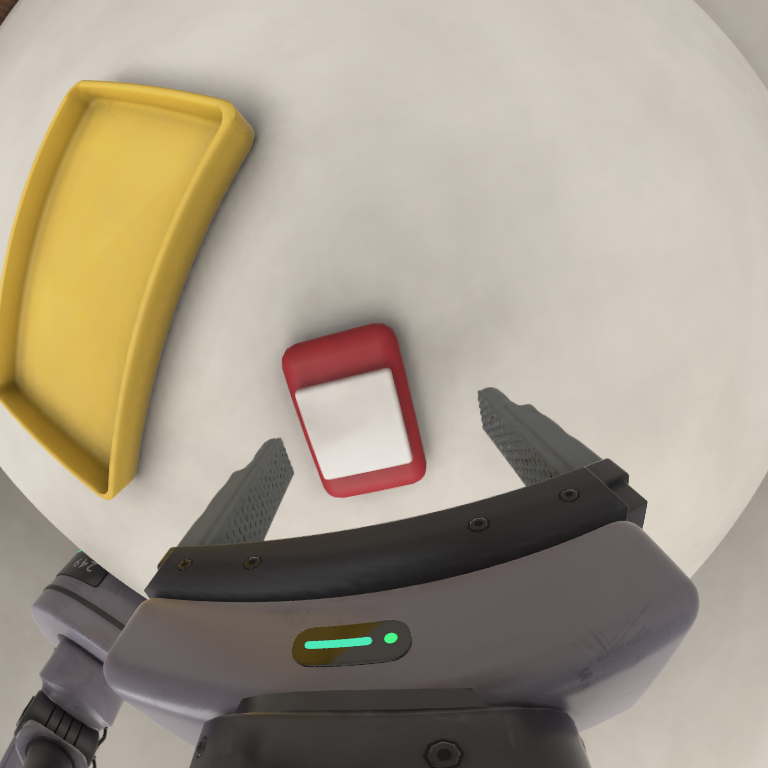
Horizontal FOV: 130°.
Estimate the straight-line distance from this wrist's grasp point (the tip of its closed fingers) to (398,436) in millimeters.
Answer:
33

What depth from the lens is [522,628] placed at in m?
0.036

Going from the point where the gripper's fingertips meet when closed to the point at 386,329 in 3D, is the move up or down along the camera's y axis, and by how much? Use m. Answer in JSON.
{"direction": "up", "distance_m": 0.062}

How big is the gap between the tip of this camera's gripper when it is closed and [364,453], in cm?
4.0

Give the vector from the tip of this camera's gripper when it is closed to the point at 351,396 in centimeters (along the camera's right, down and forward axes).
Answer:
(-1.9, -2.0, 2.3)

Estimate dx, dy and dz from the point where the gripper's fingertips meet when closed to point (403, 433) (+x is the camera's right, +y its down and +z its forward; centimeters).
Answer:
(1.3, 0.4, 3.0)

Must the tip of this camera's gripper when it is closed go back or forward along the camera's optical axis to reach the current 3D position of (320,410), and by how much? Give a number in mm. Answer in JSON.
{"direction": "forward", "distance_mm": 25}

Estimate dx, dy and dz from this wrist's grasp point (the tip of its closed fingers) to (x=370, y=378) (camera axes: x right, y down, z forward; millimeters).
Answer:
(-7, -31, 20)

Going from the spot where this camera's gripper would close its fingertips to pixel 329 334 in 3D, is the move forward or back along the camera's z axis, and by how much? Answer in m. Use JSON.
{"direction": "forward", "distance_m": 0.034}

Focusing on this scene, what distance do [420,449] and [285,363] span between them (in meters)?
0.108

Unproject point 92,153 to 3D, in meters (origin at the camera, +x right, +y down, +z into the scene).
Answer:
(-0.261, -0.207, 0.171)

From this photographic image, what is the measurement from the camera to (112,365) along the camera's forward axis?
226 mm

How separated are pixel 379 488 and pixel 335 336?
4.39 inches

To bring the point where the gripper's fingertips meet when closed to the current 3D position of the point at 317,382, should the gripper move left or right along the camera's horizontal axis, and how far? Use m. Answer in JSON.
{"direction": "left", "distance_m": 0.041}

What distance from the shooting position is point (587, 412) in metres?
0.250

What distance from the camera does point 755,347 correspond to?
232mm

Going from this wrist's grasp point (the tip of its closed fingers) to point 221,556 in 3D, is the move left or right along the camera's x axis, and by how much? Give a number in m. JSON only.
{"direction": "left", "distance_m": 0.039}

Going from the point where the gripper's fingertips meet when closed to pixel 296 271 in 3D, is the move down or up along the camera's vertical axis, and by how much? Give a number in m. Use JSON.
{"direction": "up", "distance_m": 0.105}

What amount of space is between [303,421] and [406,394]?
7.1cm

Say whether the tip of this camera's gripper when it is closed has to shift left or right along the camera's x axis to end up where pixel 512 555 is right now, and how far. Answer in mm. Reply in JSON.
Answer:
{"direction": "right", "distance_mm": 24}
